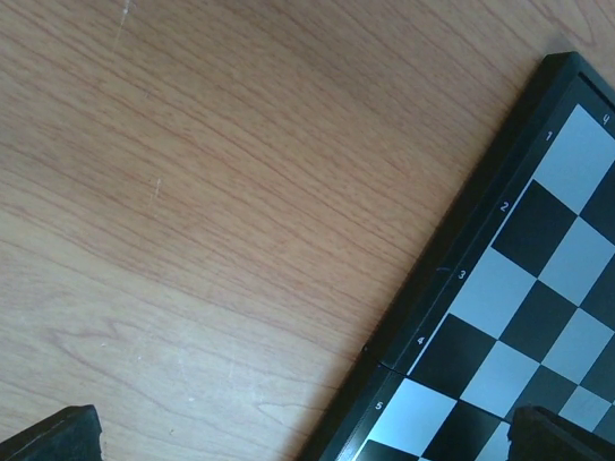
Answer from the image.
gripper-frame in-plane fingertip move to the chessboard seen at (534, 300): 10 cm to the right and 2 cm down
